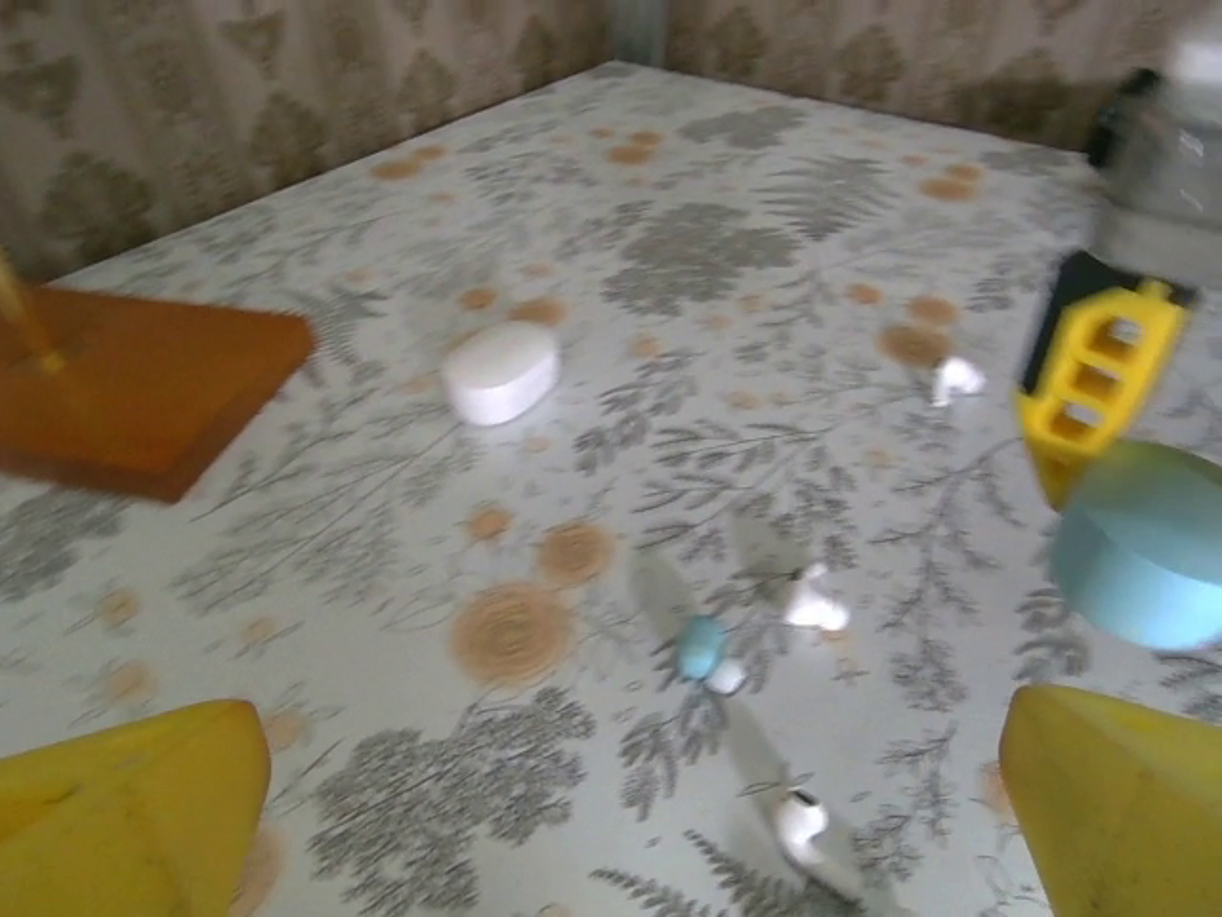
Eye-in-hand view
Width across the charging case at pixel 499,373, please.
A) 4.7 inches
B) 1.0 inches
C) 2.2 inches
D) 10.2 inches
C) 2.2 inches
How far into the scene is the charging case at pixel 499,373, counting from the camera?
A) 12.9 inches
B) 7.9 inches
A) 12.9 inches
